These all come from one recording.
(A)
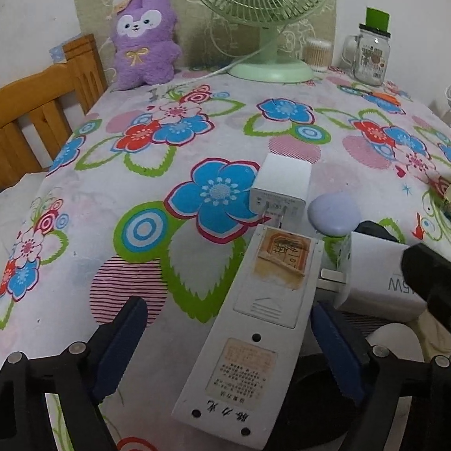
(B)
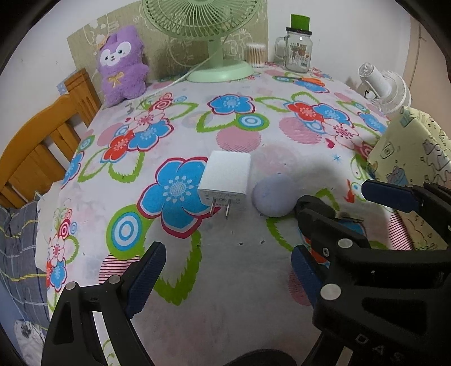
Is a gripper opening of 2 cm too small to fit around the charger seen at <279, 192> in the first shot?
yes

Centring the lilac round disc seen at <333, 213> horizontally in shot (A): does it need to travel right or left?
left

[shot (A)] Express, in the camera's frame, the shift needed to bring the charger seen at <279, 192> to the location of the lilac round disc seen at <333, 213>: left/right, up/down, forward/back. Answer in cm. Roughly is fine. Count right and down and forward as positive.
[+4, +1, +1]

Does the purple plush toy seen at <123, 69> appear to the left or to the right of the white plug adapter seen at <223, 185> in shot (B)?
left

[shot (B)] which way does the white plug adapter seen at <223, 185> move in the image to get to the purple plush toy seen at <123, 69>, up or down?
up

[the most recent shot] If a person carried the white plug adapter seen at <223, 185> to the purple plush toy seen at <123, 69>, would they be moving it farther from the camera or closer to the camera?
farther

